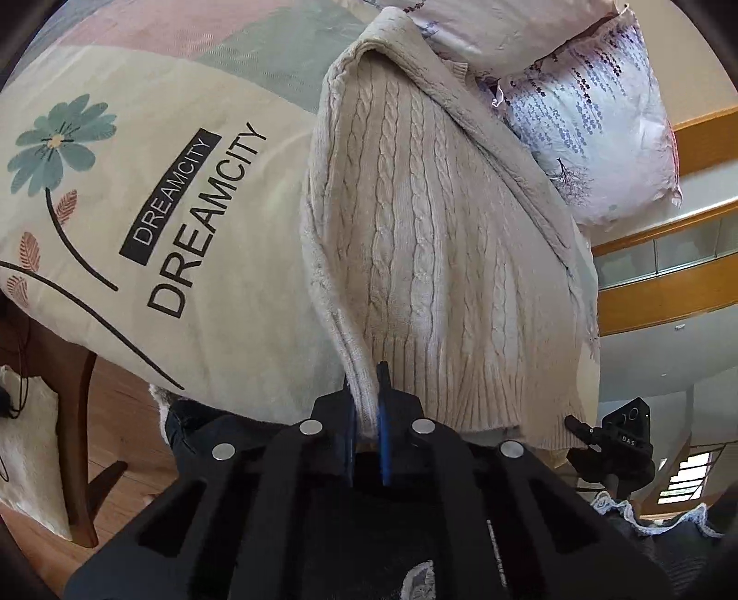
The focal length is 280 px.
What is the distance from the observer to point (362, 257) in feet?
0.44

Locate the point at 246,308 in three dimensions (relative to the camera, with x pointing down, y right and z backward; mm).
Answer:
(4, -47, -103)

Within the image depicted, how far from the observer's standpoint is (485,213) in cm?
21.9

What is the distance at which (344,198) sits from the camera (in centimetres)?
13.4

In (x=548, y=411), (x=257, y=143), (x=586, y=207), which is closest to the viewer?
(x=257, y=143)

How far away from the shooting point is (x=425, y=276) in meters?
0.15

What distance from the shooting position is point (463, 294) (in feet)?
0.56

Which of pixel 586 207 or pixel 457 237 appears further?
pixel 586 207

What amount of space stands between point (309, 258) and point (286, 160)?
2.23 inches

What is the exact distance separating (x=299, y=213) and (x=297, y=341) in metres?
0.06

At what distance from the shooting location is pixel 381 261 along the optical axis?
139mm

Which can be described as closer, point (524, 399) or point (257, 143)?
point (257, 143)

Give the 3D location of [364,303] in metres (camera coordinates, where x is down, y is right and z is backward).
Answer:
(0.002, -0.002, -0.129)

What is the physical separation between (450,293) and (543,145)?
1.431 ft

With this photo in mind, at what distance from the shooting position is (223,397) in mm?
91

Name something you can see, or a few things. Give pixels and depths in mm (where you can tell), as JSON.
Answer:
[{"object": "cream cable-knit sweater", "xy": [433, 231]}, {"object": "wooden chair leg", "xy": [104, 485]}, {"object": "bedspread", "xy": [193, 185], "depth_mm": 97}]

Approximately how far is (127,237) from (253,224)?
5.5cm

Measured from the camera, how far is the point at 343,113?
0.14 meters
